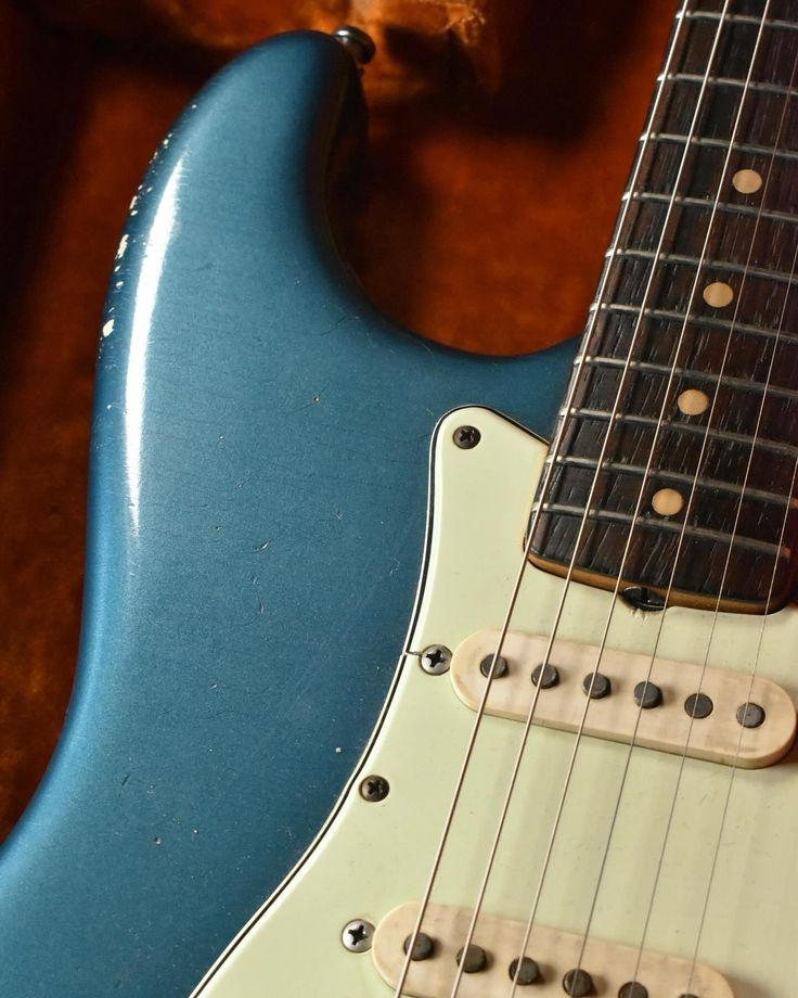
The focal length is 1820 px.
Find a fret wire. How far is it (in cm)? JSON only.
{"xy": [664, 526], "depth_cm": 39.6}
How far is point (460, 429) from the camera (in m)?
0.417
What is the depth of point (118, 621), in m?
0.405
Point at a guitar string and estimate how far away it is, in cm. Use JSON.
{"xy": [538, 516], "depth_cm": 39.9}
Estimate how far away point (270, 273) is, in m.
0.449
